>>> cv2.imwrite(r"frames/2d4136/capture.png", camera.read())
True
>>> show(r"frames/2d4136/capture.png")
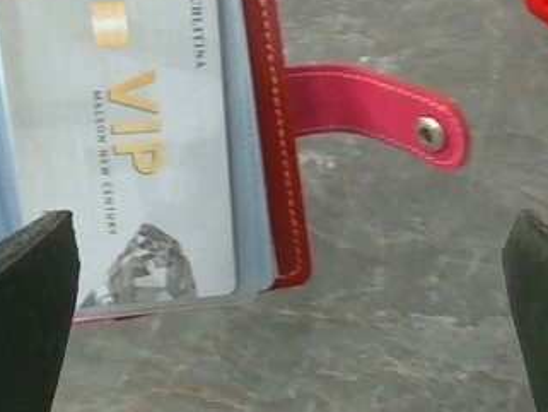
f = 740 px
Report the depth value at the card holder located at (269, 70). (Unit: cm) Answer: 19.2 centimeters
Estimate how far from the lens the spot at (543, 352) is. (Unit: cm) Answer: 12.6 centimeters
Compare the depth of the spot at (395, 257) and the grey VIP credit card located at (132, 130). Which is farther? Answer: the spot at (395, 257)
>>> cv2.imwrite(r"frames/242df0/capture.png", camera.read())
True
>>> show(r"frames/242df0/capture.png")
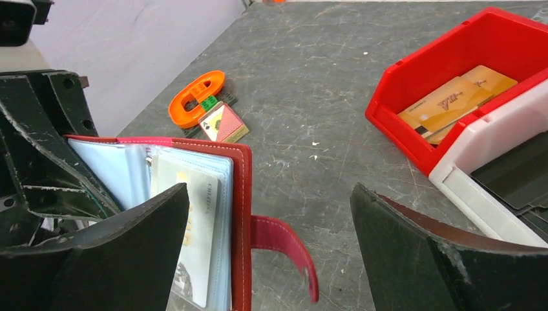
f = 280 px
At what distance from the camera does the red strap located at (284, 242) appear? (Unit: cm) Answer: 15.0 centimeters
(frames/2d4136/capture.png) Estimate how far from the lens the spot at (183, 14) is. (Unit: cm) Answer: 18.1 centimeters
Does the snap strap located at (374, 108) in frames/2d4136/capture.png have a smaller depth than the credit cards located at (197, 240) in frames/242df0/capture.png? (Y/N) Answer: N
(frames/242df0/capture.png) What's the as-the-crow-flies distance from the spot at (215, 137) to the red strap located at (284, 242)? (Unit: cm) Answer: 36.6 centimeters
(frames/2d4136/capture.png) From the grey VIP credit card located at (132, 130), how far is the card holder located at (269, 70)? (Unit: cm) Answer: 3.9 centimeters
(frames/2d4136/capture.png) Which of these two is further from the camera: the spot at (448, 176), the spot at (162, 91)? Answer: the spot at (448, 176)
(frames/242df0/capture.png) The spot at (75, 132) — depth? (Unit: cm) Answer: 20.4 centimeters
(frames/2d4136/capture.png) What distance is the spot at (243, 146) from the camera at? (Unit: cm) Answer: 19.5 centimeters
